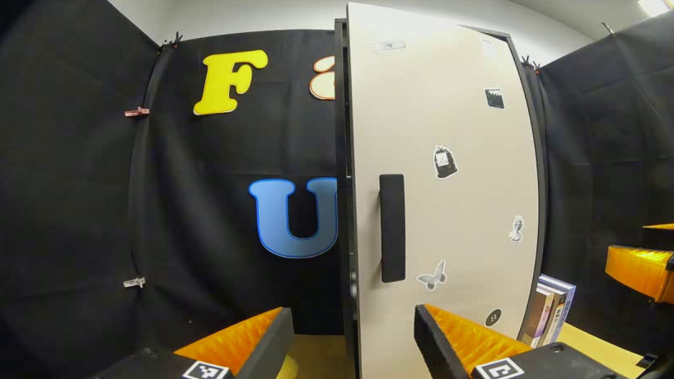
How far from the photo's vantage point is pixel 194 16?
0.90 metres

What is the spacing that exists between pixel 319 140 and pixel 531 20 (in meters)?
1.54

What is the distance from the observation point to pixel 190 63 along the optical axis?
0.87 meters

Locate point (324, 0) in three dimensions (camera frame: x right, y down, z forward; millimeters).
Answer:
(-77, -1031, 960)

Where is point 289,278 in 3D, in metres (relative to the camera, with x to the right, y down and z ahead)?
(-0.168, 0.352, 0.867)

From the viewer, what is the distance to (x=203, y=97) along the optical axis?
870 mm

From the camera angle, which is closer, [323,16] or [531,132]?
[531,132]

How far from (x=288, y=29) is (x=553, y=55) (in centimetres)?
151.3

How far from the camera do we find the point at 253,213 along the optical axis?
34.21 inches

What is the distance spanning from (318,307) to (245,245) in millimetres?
363

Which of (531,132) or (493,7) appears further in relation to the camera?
(493,7)

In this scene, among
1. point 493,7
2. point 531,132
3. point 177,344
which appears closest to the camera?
point 531,132

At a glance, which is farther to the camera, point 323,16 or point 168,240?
point 323,16

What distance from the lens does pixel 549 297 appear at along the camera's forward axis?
1.484 feet

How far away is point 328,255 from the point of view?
0.87 metres

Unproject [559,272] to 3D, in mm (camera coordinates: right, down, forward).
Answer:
(1121, 491, 925)

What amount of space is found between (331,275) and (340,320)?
0.21m

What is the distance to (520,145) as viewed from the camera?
0.37 meters

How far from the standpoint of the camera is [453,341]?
101mm

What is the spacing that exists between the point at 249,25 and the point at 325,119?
65.6 centimetres

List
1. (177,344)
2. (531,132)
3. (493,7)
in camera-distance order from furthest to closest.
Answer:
(493,7)
(177,344)
(531,132)

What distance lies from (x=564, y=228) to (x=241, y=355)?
1.44m

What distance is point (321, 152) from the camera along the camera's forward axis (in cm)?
89.6
